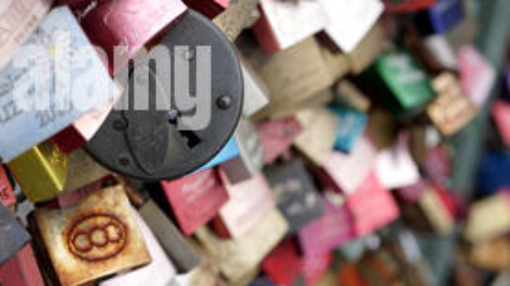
Operator: From this vantage point, how far off is the point at [26, 279], in metres? Return JSON.
Robot: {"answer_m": 0.503}
Operator: How far from the point at [125, 134] is the padlock at [171, 107], in metres? Return JSON.
Robot: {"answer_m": 0.022}
Operator: How far does the padlock at [171, 107] lie from the point of view of this shot, in metres? Return JSON.
Robot: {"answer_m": 0.506}
Operator: How far apart, point to point, are the point at [101, 2] and the point at [41, 206], in metres? Return JSON.
Robot: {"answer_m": 0.097}
Operator: Checking: how far is the point at [101, 2] from my camera right now, in metres? Return JSON.
Robot: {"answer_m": 0.496}
Operator: Looking at this photo, what's the depth of the point at [125, 134], in metres? Return JSON.
Robot: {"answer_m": 0.505}
Operator: does the point at [41, 206] sit further than 0.28 m away from the lens
Return JSON.
Robot: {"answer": true}
